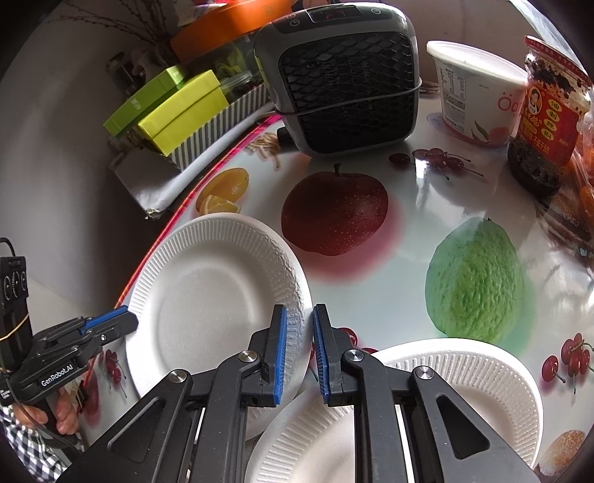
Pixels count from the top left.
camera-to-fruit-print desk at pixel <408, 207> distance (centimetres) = 15
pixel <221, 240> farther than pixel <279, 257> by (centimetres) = 3
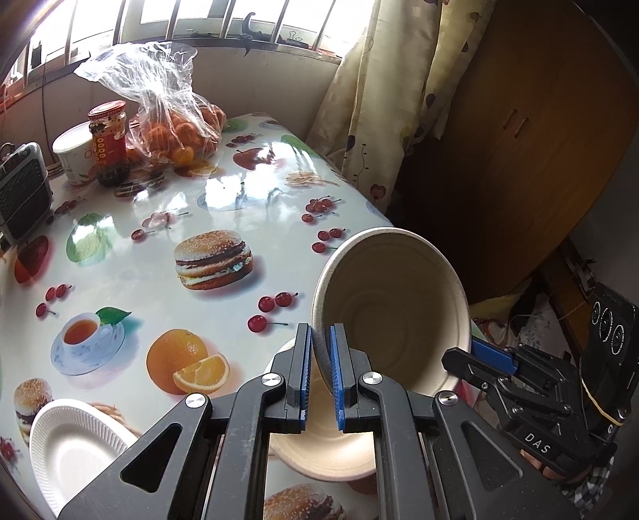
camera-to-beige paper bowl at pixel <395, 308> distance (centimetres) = 19
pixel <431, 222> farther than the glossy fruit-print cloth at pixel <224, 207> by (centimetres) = 62
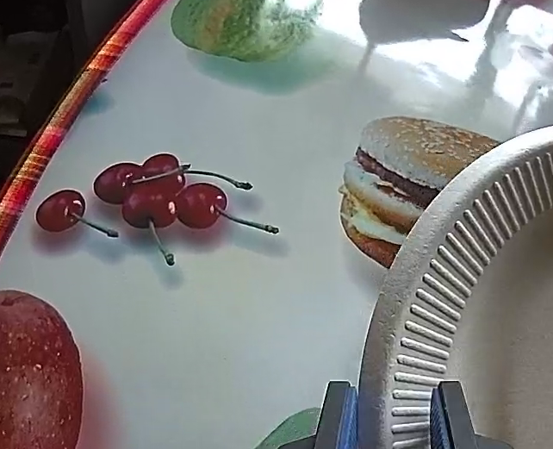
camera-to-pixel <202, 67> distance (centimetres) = 22
